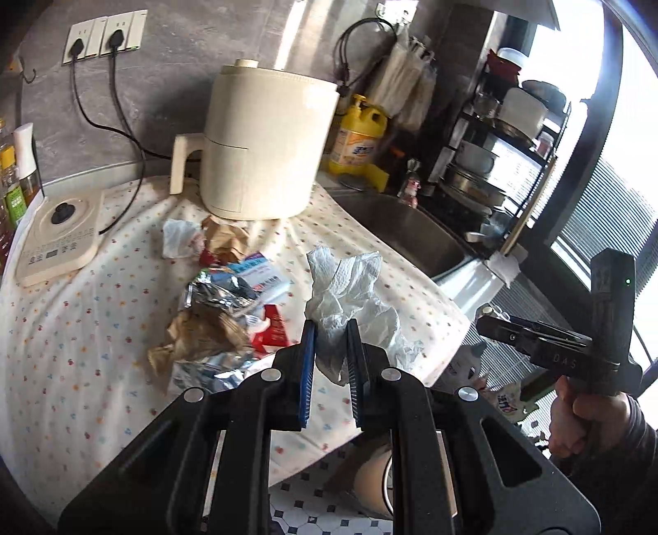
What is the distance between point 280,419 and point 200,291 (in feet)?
0.637

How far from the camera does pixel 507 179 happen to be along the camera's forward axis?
26.13 inches

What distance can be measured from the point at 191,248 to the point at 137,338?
149 millimetres

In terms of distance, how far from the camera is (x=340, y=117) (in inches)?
24.05

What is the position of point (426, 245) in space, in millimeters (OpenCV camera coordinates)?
(281, -52, 690)

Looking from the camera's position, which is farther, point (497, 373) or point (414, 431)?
point (497, 373)

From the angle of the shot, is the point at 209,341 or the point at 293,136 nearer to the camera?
the point at 209,341

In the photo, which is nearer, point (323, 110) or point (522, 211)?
point (323, 110)

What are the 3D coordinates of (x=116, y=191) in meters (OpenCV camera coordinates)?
(-0.417, -0.141, 0.351)

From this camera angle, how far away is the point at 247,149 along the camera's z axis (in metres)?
0.322

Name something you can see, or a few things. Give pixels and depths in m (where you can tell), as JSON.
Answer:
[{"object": "induction hob", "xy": [62, 235]}, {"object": "crumpled white paper towel", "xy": [350, 292], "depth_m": 0.147}, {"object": "white tissue", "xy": [179, 239], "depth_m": 0.314}, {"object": "cream air fryer", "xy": [263, 144], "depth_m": 0.327}, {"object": "red wrapper", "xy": [272, 329], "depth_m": 0.264}]

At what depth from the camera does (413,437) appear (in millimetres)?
49

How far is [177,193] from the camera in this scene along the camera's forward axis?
38.7cm

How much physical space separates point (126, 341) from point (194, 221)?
0.756ft

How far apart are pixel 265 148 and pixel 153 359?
30.5 centimetres

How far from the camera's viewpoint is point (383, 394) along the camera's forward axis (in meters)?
0.072

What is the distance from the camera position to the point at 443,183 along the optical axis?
0.672 m

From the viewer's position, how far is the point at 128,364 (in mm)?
183
